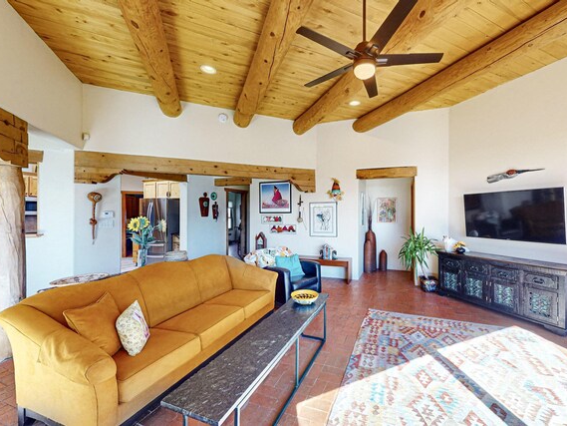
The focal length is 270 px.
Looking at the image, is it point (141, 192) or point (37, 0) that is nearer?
point (37, 0)

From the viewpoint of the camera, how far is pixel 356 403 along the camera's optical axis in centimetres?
204

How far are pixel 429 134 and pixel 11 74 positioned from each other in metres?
5.92

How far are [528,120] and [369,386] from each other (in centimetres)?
425

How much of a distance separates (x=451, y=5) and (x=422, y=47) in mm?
1150

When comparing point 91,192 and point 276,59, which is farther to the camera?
point 91,192

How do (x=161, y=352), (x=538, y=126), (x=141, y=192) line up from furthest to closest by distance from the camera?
(x=141, y=192)
(x=538, y=126)
(x=161, y=352)

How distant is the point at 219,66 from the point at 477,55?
9.92 ft

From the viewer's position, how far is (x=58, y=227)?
3.69 m

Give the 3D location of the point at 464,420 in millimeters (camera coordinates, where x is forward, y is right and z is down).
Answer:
(1901, 1242, 1427)

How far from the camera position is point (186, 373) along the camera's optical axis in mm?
2076

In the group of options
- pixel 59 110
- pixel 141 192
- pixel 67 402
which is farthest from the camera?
pixel 141 192

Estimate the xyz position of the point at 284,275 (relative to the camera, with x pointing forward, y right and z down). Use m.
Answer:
(3.75, 0.00, 0.87)

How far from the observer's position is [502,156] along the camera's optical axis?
4.25 m

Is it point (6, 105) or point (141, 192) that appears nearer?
point (6, 105)

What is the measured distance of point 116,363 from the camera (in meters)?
1.72

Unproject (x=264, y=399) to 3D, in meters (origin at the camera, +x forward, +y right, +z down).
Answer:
(2.07, -0.15, 1.44)

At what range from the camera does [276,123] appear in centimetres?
531

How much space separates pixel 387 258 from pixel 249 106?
16.0ft

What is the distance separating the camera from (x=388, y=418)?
1904 mm

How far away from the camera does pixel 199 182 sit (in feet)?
20.5

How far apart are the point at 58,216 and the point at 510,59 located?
5918 mm

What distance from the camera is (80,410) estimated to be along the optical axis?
150 cm
